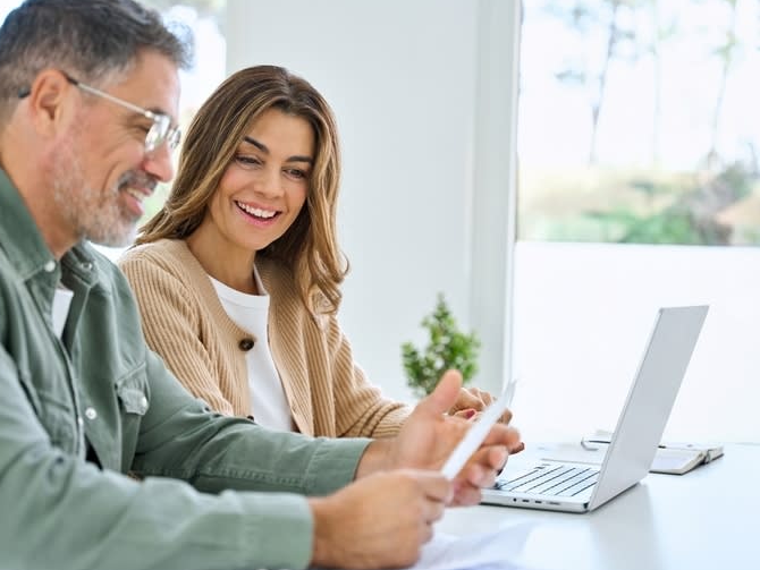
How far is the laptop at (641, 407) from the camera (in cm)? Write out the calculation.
Endpoints: (506, 506), (708, 306)
Actual size ~ 31.5 cm
Size in the image = sqrt((708 - 506)**2 + (506 - 306)**2) = 284 px
Focal length ~ 1710 px
Depth = focal length * actual size / size in the image = 1710 * 31.5 / 284 = 189.7 cm
